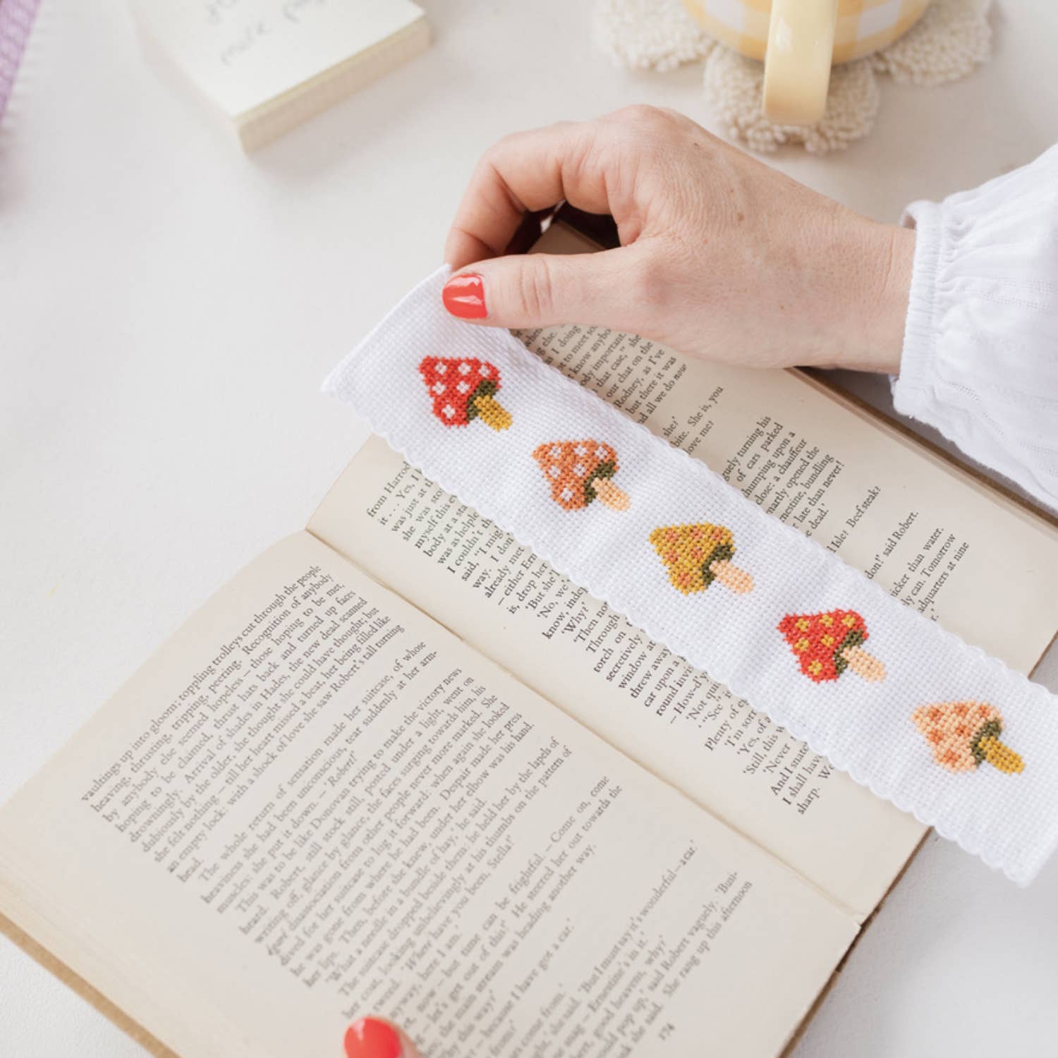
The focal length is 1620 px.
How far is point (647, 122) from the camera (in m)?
0.487
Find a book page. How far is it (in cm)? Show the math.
Pixel: (658, 685)
Edges: (325, 501), (1039, 654)
Size in the image = √((1039 - 325)² + (654 - 501)²) = 730 px
True size ≈ 21.3 cm
Distance = focal length · true size / size in the image = 1620 · 21.3 / 730 = 47.3 cm
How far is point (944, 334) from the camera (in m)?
0.468
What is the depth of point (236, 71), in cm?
54.7
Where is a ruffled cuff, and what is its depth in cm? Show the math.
Pixel: (920, 310)
Edges: (913, 418), (928, 202)
Size in the image = √((928 - 913)² + (418 - 202)²) = 217 px
True size ≈ 6.3 cm
Distance = focal length · true size / size in the image = 1620 · 6.3 / 217 = 47.0 cm
